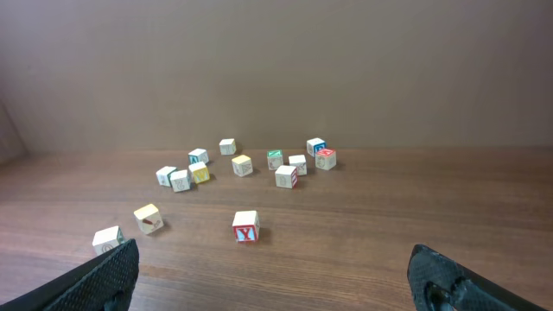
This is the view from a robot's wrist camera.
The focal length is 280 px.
Hey, is the cube at x=246, y=218 within 100 millimetres of your fingertips right now?
no

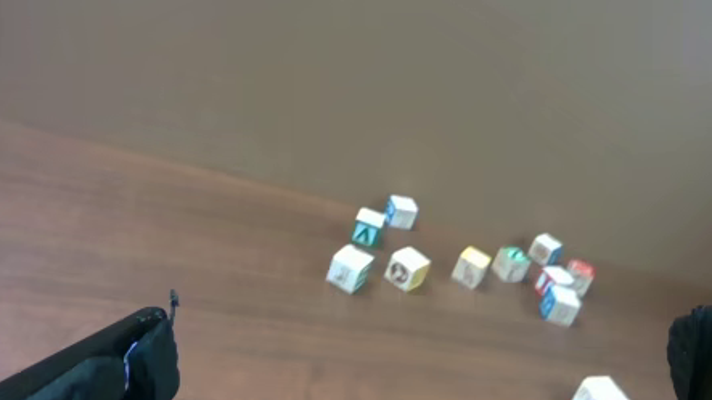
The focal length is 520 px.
Hey, is the cube at x=409, y=262 within 900 millimetres of your fingertips right now?
yes

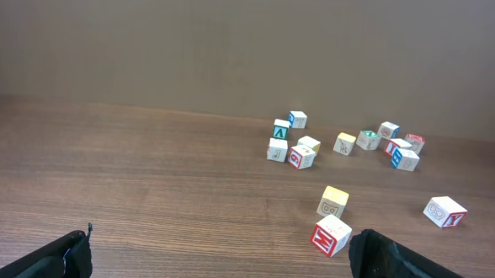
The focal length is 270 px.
Hey, is the cube at x=445, y=212 within 900 millimetres of your fingertips right now?
yes

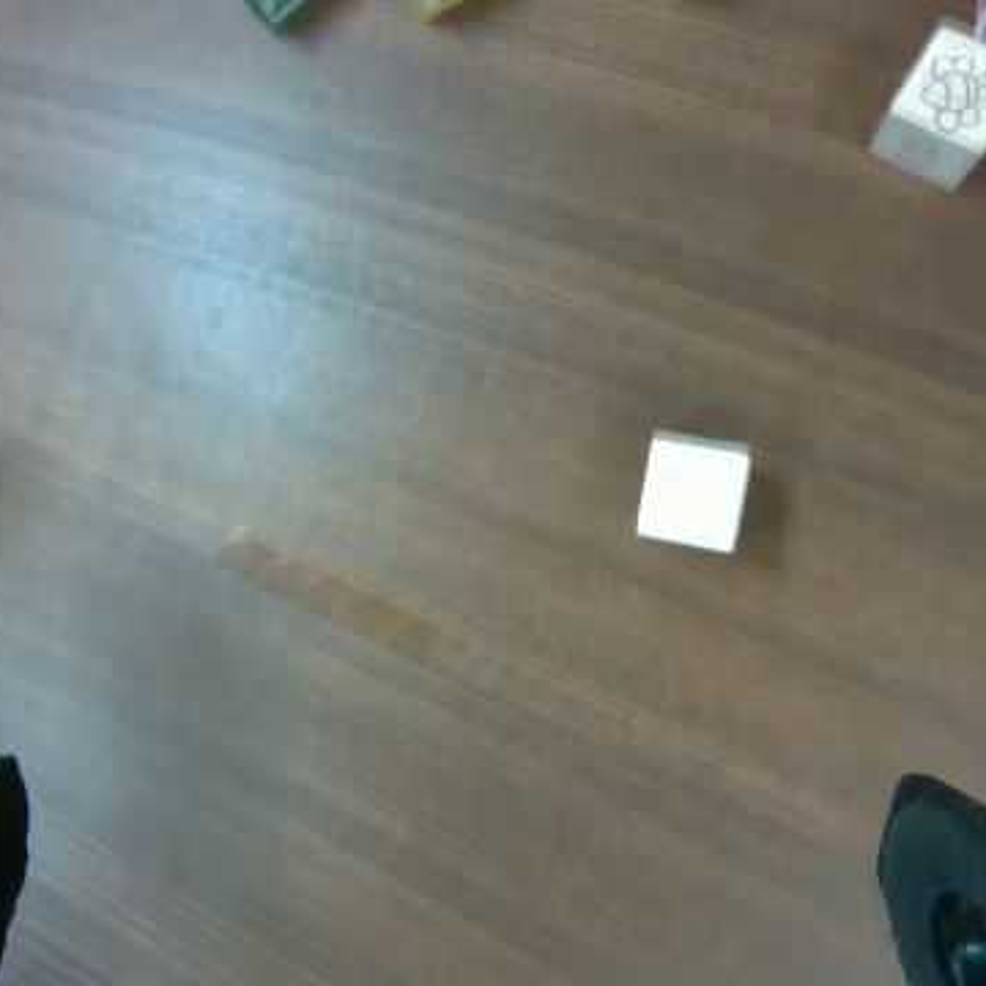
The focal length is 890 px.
Hey, is the reddish-brown drawing at x=959, y=91 within 600 millimetres of your fingertips right now?
yes

